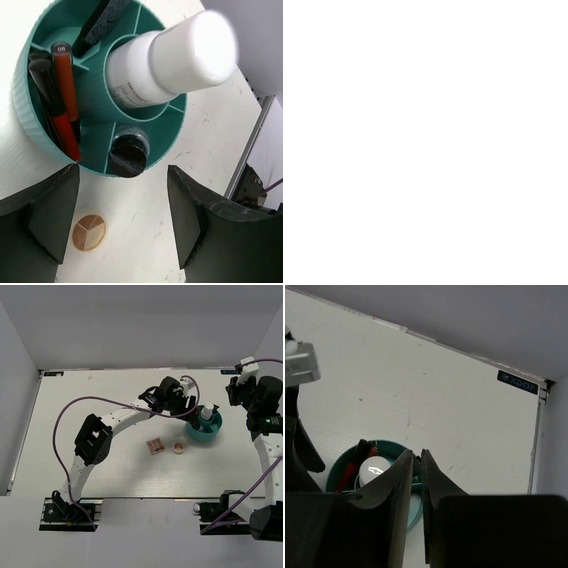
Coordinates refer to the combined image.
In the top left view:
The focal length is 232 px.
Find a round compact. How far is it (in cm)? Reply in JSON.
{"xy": [89, 232], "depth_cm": 25.9}
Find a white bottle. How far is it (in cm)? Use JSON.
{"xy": [164, 65], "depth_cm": 11.5}
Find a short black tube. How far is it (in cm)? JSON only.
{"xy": [128, 154], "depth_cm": 17.6}
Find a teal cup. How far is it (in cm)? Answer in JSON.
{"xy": [35, 118], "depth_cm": 14.7}
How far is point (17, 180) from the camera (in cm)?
23.0
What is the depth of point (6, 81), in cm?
22.3
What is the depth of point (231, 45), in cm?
11.3
